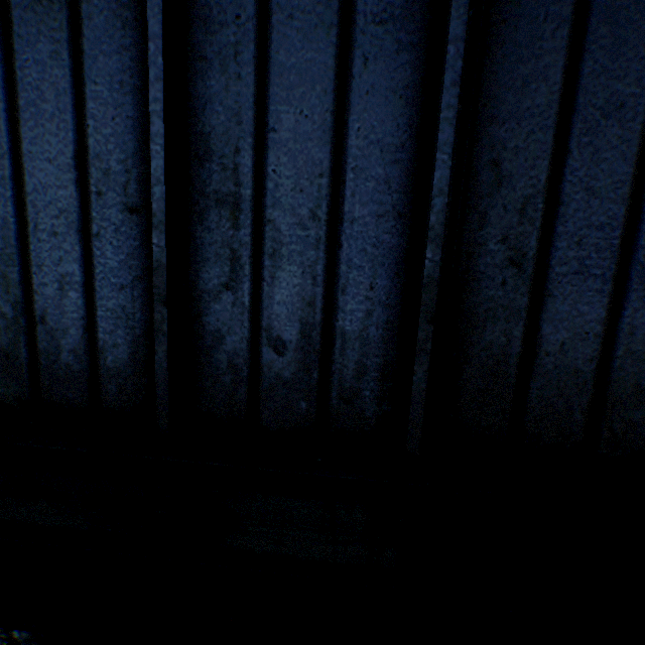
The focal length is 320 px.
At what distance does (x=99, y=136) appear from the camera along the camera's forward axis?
1775 millimetres

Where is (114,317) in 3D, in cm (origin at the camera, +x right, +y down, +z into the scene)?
(-124, -3, 192)

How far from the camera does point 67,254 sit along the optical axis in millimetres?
1890

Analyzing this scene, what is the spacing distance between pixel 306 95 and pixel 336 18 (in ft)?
1.22

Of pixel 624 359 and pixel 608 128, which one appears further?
pixel 624 359

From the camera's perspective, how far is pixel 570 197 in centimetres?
163

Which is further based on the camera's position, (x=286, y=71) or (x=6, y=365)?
(x=6, y=365)

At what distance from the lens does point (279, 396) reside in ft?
6.28

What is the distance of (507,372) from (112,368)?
7.61ft

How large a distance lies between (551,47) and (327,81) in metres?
1.08

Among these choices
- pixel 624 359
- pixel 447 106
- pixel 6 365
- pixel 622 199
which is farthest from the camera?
pixel 6 365

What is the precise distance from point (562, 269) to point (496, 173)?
0.61 meters

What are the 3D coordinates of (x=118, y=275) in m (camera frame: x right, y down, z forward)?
(-1.19, -0.27, 1.88)

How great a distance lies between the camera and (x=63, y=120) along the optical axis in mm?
1777

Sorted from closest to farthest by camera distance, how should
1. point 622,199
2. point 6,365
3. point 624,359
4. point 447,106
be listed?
point 447,106 → point 622,199 → point 624,359 → point 6,365

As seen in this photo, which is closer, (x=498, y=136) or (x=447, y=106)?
(x=447, y=106)

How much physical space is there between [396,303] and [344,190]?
0.67m

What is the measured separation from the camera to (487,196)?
65.5 inches

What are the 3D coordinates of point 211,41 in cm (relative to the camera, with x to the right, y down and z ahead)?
(-57, -144, 166)

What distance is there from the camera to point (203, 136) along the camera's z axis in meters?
1.73

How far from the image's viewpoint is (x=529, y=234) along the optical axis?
1.67m

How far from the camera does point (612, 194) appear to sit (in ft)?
5.31

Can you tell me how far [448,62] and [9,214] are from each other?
250cm
